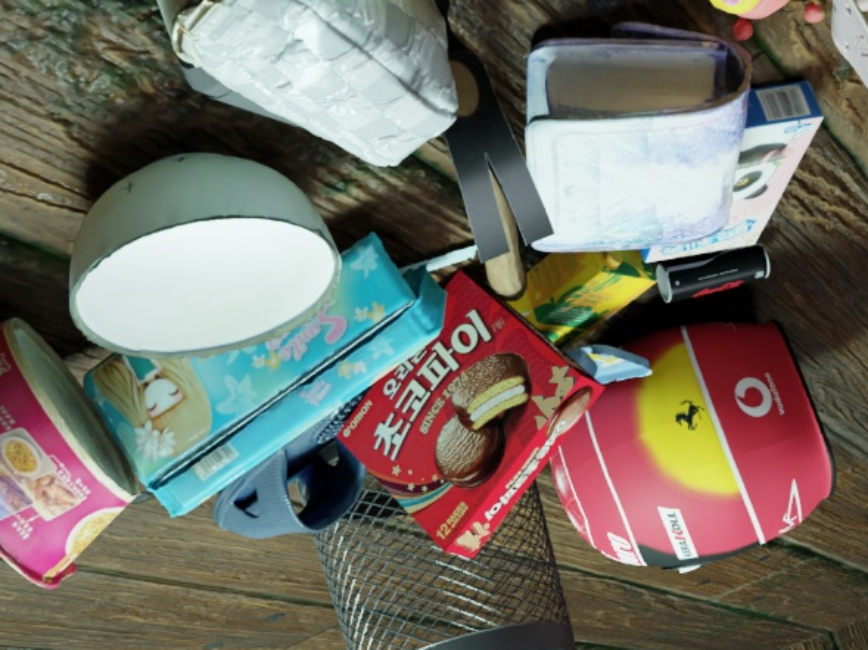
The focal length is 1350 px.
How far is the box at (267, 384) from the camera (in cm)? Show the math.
Endpoints: (120, 448), (430, 267)
True span ≈ 23.7 cm
Span in pixels = sqrt((430 - 120)^2 + (448 - 267)^2) = 359 px
Depth = focal length * true span / span in pixels = 1350 * 23.7 / 359 = 89.1 cm
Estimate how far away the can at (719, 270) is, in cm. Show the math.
Endpoints: (656, 284), (769, 262)
True span ≈ 8.8 cm
Span in pixels = sqrt((769 - 656)^2 + (284 - 262)^2) = 115 px
Depth = focal length * true span / span in pixels = 1350 * 8.8 / 115 = 103.3 cm
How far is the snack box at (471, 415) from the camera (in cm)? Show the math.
Endpoints: (535, 329), (402, 509)
True span ≈ 15.8 cm
Span in pixels = sqrt((535 - 402)^2 + (509 - 329)^2) = 224 px
Depth = focal length * true span / span in pixels = 1350 * 15.8 / 224 = 95.2 cm
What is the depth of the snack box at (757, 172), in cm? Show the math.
Endpoints: (806, 80), (693, 256)
True span ≈ 14.1 cm
Span in pixels = sqrt((806 - 693)^2 + (256 - 80)^2) = 209 px
Depth = focal length * true span / span in pixels = 1350 * 14.1 / 209 = 91.1 cm
